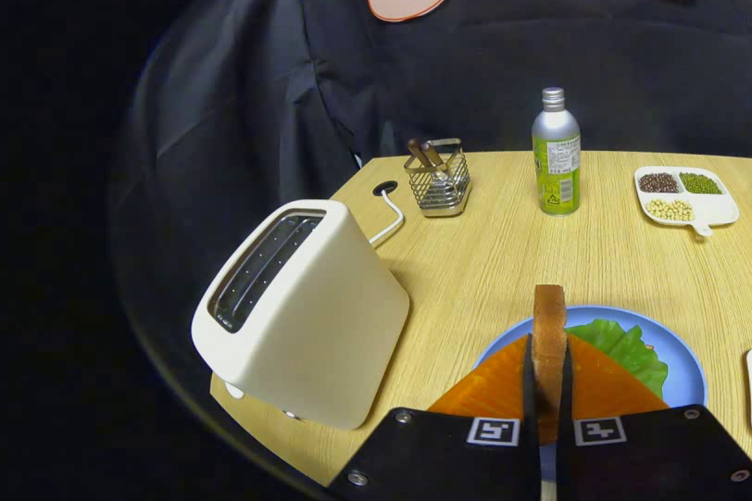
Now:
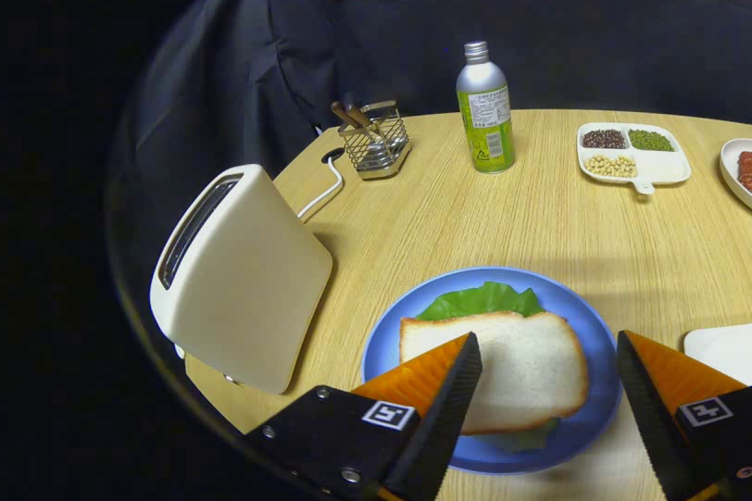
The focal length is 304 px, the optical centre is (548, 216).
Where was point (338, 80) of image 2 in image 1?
[378, 107]
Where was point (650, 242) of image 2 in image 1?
[711, 278]
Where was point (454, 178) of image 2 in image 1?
[523, 219]
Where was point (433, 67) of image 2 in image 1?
[481, 101]
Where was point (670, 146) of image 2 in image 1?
[718, 189]
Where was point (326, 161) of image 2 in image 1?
[379, 194]
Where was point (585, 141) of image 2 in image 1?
[642, 185]
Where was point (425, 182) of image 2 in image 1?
[494, 222]
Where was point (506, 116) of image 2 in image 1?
[578, 163]
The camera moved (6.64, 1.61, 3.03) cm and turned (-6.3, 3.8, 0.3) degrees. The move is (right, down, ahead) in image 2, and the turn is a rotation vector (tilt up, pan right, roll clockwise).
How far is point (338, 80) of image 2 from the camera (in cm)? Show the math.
Match in image 1: (378, 107)
Lens distortion: too large to triangulate
Depth by eye ≈ 64.8 cm
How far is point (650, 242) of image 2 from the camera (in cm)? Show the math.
Match in image 1: (711, 278)
Lens distortion: too large to triangulate
Depth by eye ≈ 31.6 cm
